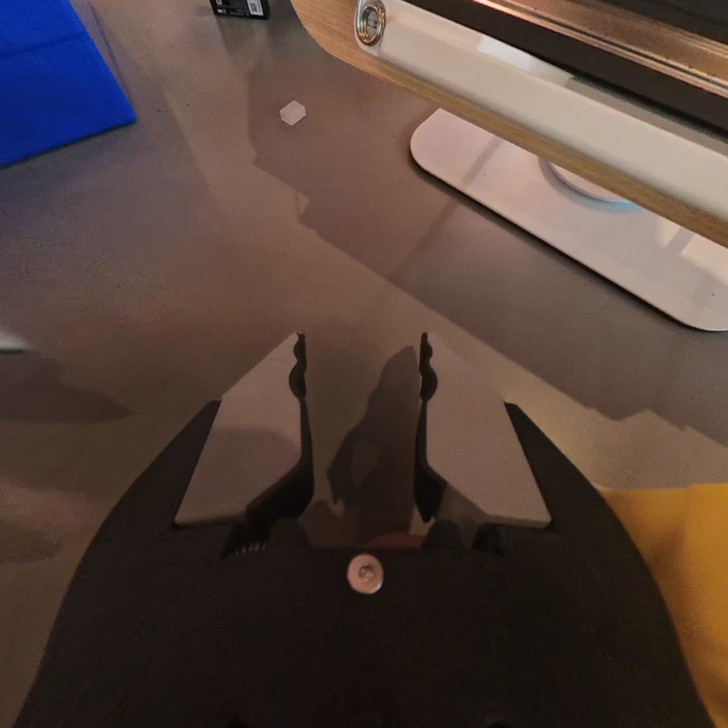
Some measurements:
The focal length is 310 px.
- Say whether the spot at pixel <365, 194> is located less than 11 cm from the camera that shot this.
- No
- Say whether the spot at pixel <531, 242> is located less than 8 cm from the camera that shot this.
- No
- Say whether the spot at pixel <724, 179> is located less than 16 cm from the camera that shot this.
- Yes
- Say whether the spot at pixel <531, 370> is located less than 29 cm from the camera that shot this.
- Yes
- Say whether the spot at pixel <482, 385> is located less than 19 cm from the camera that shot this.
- Yes
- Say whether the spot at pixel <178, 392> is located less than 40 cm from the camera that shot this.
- Yes
